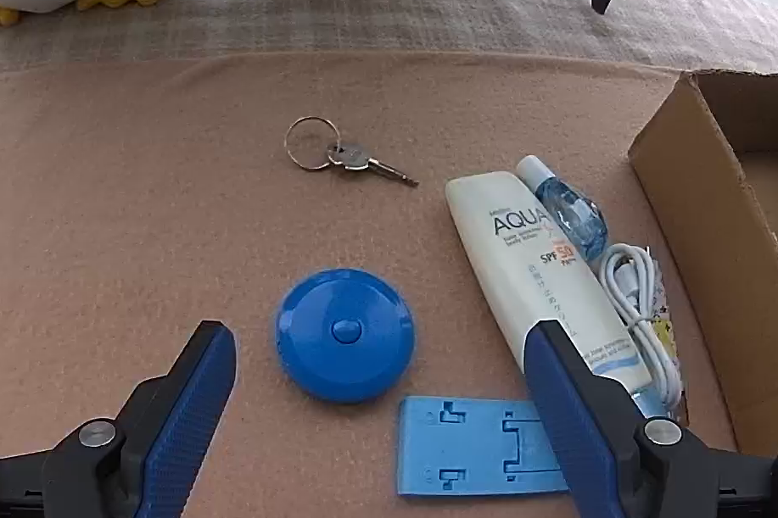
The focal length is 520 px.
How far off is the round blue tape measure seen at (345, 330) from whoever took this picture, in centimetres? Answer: Somewhere near 17.5 centimetres.
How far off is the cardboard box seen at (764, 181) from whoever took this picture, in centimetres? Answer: Somewhere near 26.6 centimetres.
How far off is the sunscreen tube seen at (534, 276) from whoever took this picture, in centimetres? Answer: Somewhere near 18.4 centimetres.
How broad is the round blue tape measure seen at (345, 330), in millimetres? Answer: 48 millimetres or so.
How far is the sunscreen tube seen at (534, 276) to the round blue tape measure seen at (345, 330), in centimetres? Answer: roughly 7.1 centimetres
